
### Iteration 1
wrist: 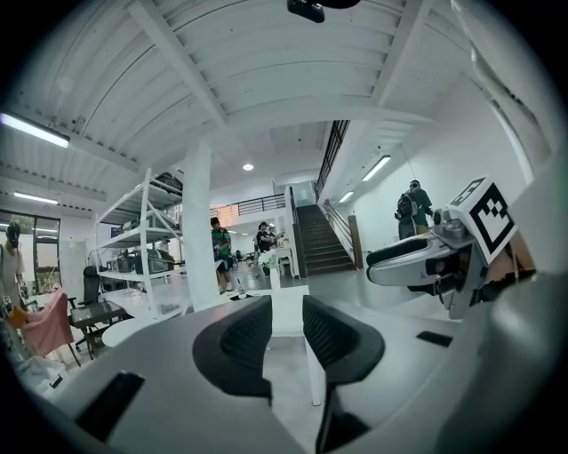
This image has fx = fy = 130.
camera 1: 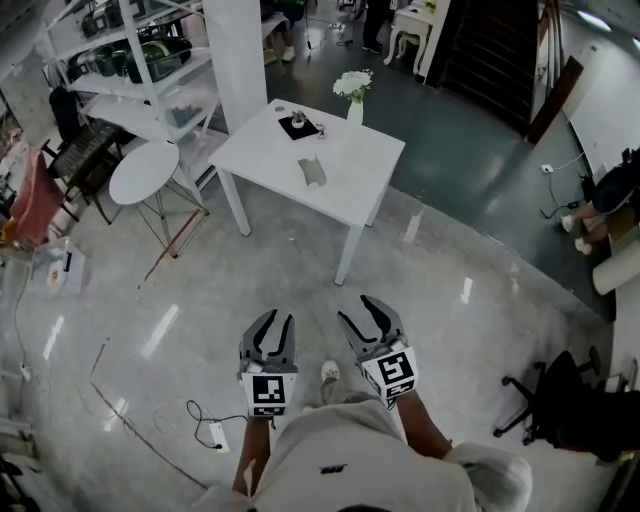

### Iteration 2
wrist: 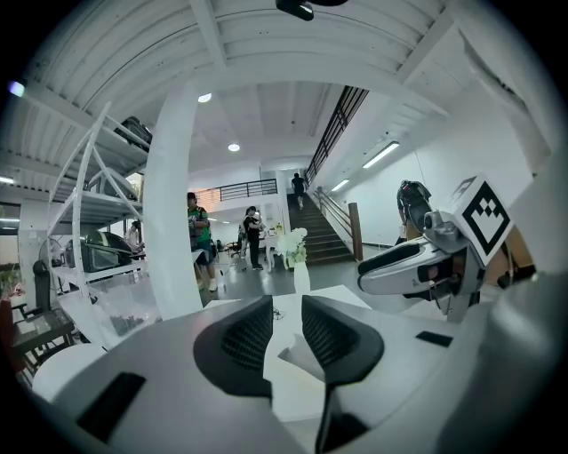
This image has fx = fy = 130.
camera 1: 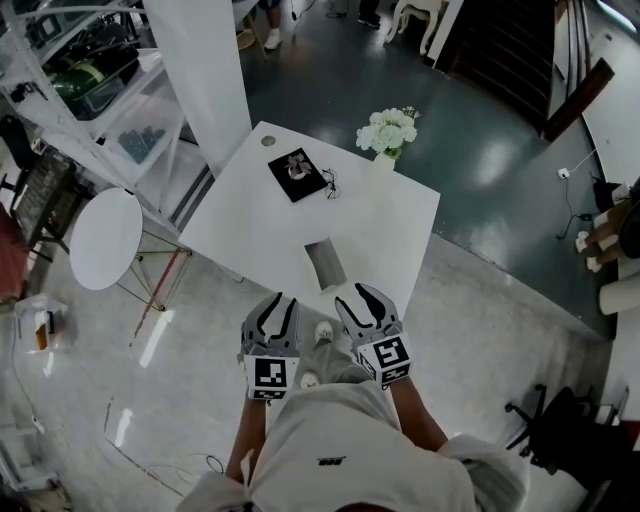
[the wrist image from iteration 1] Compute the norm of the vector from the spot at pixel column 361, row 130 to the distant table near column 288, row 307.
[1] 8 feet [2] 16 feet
1
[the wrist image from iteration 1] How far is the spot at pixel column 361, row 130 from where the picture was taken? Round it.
6 feet.
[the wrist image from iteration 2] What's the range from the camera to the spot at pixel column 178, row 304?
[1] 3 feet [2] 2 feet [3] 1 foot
2
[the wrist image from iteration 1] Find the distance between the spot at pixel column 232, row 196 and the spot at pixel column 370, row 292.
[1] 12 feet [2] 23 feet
2
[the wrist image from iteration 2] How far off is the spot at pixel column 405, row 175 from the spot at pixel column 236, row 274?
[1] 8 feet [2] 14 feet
2
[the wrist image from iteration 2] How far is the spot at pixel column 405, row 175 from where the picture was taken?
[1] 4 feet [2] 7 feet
2
